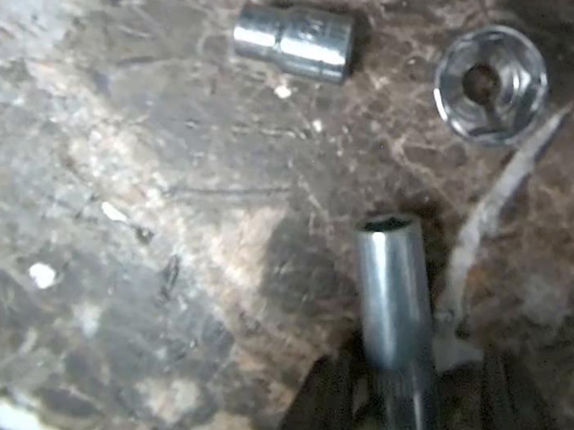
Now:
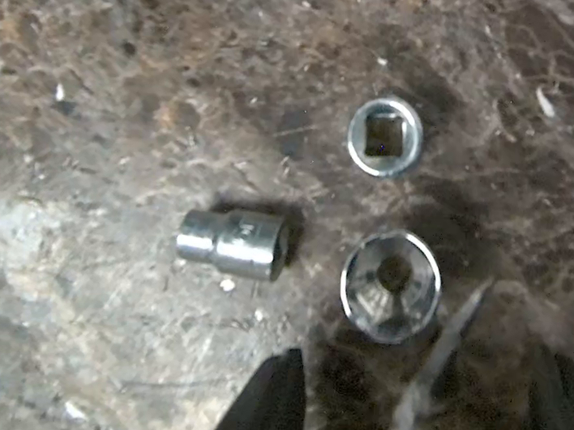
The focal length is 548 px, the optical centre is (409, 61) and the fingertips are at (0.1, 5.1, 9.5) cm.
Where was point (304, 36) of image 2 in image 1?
out of view
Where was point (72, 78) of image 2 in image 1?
out of view
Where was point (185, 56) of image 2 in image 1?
out of view
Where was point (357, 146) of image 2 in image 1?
out of view
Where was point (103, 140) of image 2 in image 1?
out of view
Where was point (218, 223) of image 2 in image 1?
[281, 18]
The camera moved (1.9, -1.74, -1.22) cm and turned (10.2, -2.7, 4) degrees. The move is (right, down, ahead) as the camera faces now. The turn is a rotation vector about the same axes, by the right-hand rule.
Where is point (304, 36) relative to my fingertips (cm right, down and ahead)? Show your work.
Same point in image 1: out of view, so can't triangulate
Depth by eye ≈ 11.5 cm
Right of the camera = (x − centre x) × depth ÷ focal length = (304 − 409) × 11.5 ÷ 548 = -2.2 cm
Down from the camera = (y − centre y) × depth ÷ focal length = (36 − 61) × 11.5 ÷ 548 = -0.5 cm
Offset = (right, down, depth) − fingertips = (-2.2, -0.5, 11.5) − (0.1, 5.1, 9.5) = (-2.3, -5.6, 2.0) cm
Between the fingers? no
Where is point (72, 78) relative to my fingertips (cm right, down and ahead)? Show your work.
Same point in image 1: out of view, so can't triangulate
Depth by eye ≈ 11.5 cm
Right of the camera = (x − centre x) × depth ÷ focal length = (72 − 409) × 11.5 ÷ 548 = -7.1 cm
Down from the camera = (y − centre y) × depth ÷ focal length = (78 − 61) × 11.5 ÷ 548 = 0.4 cm
Offset = (right, down, depth) − fingertips = (-7.1, 0.4, 11.5) − (0.1, 5.1, 9.5) = (-7.2, -4.7, 2.0) cm
Between the fingers? no
